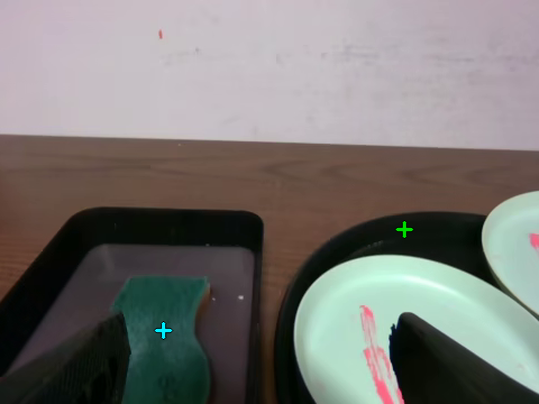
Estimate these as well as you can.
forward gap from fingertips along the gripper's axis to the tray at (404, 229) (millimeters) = 268
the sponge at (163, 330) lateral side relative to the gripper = left
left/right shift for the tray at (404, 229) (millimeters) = 154 to the right
